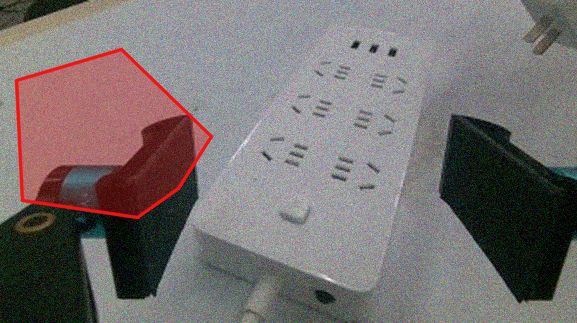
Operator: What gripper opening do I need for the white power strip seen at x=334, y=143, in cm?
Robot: 8.6cm
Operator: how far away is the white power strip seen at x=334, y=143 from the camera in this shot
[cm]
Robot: 20.6cm
